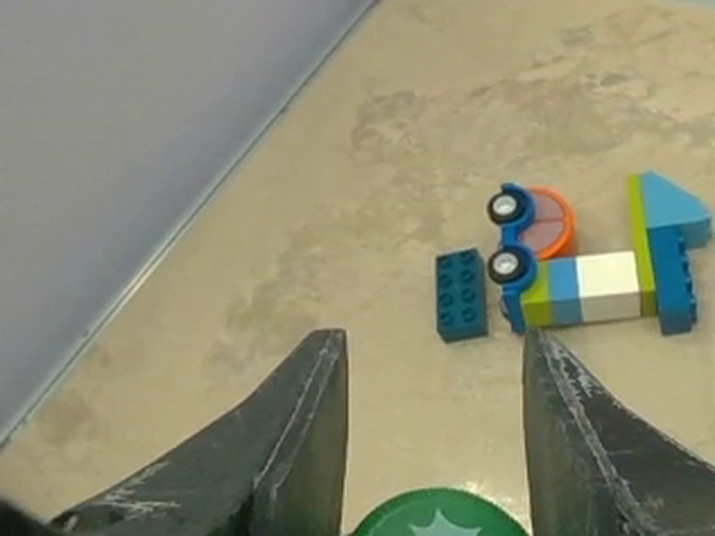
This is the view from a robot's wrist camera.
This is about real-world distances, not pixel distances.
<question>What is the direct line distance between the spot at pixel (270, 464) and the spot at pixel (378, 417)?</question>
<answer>approx. 531mm</answer>
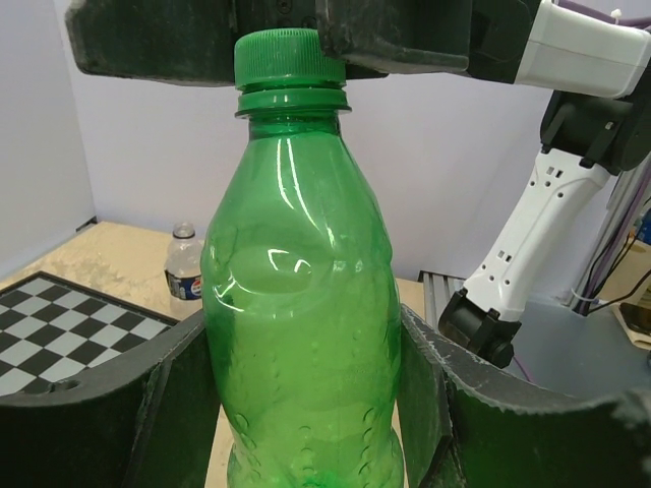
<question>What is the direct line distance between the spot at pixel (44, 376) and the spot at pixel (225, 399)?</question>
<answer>approx. 487mm</answer>
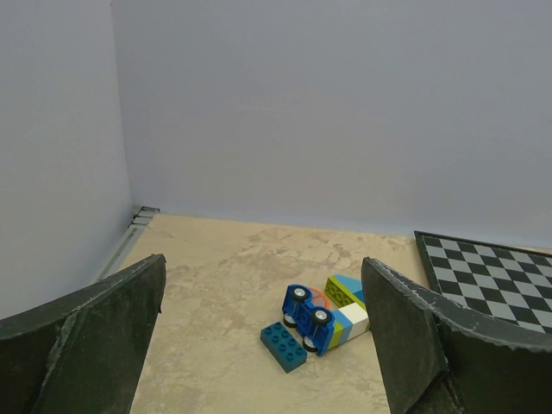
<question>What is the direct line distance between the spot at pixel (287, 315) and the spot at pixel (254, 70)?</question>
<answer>approx. 433mm</answer>
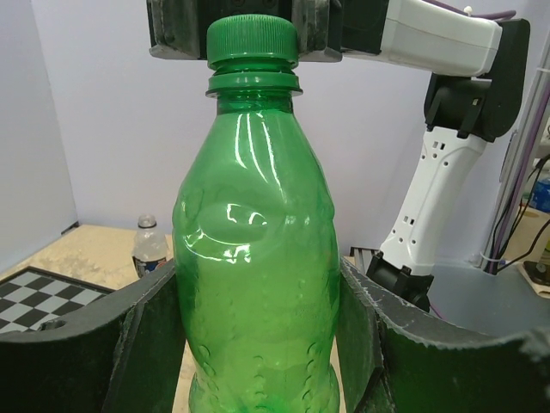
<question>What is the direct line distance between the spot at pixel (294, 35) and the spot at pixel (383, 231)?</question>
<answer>approx. 724mm</answer>
